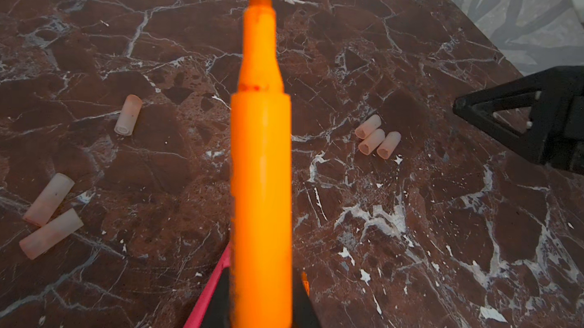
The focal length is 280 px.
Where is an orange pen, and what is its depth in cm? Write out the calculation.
Location: (262, 278)
Opposite edges: (232, 177), (291, 177)
Span in the image = 291 − 232 = 59 px
Actual span ≈ 1.4 cm
Depth = focal length × actual span ÷ span in the image = 280 × 1.4 ÷ 59 = 6.6 cm
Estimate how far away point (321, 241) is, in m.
0.260
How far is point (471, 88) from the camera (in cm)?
46.4
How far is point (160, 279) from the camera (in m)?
0.212
